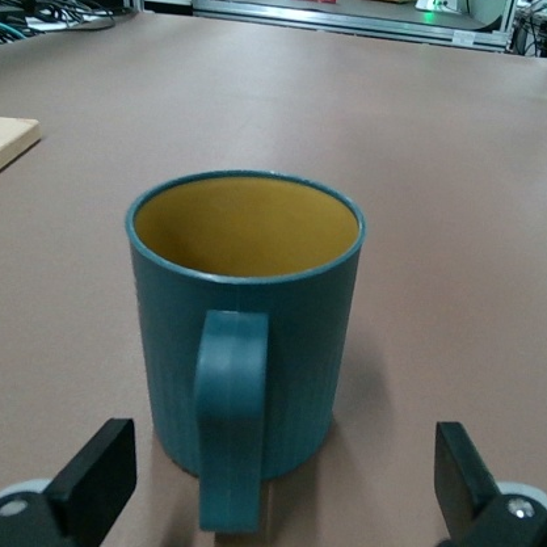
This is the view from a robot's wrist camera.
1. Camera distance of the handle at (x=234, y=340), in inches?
The camera is 5.3 inches from the handle at (x=234, y=340).
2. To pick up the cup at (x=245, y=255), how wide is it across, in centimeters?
It measures about 6.8 centimeters.
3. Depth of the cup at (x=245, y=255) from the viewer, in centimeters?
The camera is 22.0 centimeters from the cup at (x=245, y=255).
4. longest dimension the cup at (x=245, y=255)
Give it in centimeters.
Around 11.6 centimeters, longest side.
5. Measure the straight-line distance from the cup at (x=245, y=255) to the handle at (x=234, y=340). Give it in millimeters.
It comes to 89 millimeters.
